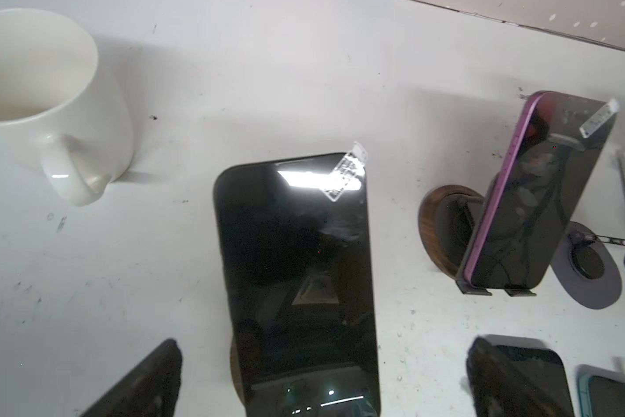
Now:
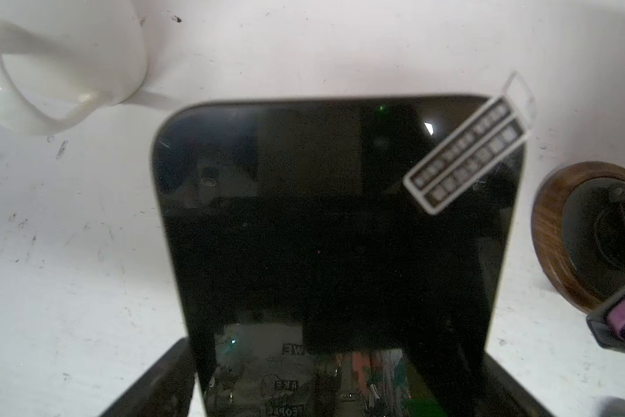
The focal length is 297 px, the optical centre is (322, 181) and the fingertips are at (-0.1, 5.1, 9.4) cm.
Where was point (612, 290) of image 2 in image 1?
[463, 257]
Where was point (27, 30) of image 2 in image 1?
[77, 138]
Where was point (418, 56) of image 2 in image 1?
[331, 130]
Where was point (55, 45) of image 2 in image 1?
[89, 145]
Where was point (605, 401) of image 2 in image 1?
[481, 337]
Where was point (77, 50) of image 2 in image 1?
[101, 147]
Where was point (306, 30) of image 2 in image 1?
[252, 118]
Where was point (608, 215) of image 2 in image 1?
[459, 216]
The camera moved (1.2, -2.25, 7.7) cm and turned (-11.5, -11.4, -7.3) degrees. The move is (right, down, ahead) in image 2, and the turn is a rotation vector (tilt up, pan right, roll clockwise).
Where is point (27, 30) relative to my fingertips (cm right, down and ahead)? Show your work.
In image 1: (77, 138)
Lens distortion: small
Without the rotation = (77, 138) rotated by (11.5, 11.4, 7.3) degrees = (163, 59)
Disparity in x = 163 - 27 = 136 px
Pixels from centre = 163 - 322 = -159 px
Depth = (focal length · move right - pixels from centre · move ahead) / disparity = (297 · 1.2 - (-159) · 7.7) / 136 = (356.4 - (-1224.3)) / 136 = 1580.7 / 136 = 11.6 cm
Right of the camera ≈ -11.5 cm
Down from the camera ≈ -5.5 cm
From the fingertips = (right, down, depth) - fingertips = (-11.5, -5.5, 11.6) - (-0.1, 5.1, 9.4) = (-11.4, -10.6, 2.2) cm
If I closed now, would that point be between the fingertips? no
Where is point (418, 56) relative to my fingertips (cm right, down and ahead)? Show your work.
In image 1: (331, 130)
Lens distortion: small, but non-square pixels can throw off triangulation
Depth ≈ 21.4 cm
Right of the camera ≈ 7.0 cm
Down from the camera ≈ -8.5 cm
From the fingertips = (right, down, depth) - fingertips = (7.0, -8.5, 21.4) - (-0.1, 5.1, 9.4) = (7.1, -13.6, 12.0) cm
If I closed now, would that point be between the fingertips? no
